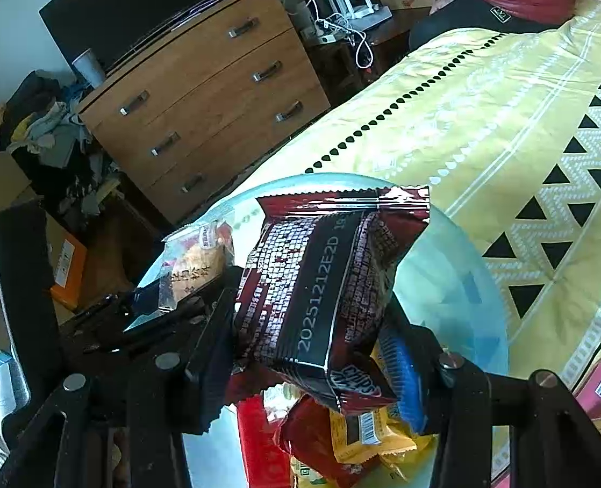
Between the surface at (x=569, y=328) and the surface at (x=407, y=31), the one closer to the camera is the surface at (x=569, y=328).
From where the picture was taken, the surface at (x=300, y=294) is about ten centimetres away.
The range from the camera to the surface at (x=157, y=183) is ninety-nine centimetres.
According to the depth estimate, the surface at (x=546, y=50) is forty-three centimetres from the camera.
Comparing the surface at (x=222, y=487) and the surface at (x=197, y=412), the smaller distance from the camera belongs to the surface at (x=197, y=412).
